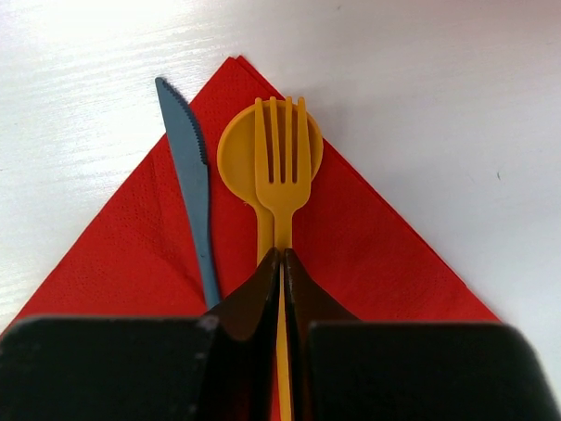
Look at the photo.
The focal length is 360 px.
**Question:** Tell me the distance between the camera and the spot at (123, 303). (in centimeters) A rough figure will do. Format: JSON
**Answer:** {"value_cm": 17}

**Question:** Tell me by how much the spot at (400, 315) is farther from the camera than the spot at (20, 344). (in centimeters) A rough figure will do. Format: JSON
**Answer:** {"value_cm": 14}

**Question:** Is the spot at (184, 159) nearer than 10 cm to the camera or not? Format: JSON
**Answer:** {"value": false}

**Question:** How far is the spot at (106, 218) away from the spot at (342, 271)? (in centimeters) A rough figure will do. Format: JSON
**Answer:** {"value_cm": 11}

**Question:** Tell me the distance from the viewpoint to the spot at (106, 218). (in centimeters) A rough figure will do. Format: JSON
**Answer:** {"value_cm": 16}

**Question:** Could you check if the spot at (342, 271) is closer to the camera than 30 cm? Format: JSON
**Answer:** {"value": true}

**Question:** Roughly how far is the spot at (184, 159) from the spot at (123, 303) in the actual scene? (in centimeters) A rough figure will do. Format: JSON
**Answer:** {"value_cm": 8}

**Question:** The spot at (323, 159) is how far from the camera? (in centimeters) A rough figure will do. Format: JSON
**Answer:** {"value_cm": 15}

